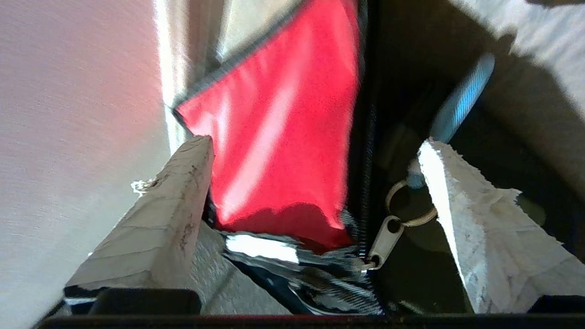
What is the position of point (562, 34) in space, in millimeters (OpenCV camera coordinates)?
(153, -74, 166)

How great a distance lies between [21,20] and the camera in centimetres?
17.8

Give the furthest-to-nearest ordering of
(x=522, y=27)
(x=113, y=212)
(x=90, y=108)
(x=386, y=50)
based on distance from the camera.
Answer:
1. (x=113, y=212)
2. (x=90, y=108)
3. (x=386, y=50)
4. (x=522, y=27)

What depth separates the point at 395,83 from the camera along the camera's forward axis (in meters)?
0.237

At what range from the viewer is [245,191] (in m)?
0.290

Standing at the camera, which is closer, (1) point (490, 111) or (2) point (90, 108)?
(1) point (490, 111)

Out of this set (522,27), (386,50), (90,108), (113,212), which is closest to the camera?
(522,27)

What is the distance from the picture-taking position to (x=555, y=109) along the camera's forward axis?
19.4cm

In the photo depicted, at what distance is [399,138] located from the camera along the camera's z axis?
7.27 inches

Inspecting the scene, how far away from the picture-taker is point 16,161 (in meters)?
0.252

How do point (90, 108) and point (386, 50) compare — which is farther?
point (90, 108)

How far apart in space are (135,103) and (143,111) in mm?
32

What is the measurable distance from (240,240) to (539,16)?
28.0cm

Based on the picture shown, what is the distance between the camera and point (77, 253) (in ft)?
1.768

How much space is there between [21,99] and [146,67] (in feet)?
0.406

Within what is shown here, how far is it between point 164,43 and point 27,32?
0.134 m

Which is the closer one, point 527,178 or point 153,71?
point 527,178

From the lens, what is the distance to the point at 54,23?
0.643 feet

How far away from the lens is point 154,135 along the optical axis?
460mm

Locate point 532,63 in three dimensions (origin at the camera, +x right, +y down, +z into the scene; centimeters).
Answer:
(15.0, -6.3, 18.3)

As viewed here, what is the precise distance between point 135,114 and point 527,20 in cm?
38.6

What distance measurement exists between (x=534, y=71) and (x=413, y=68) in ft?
0.244

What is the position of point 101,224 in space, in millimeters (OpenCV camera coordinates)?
(-353, 109, 540)
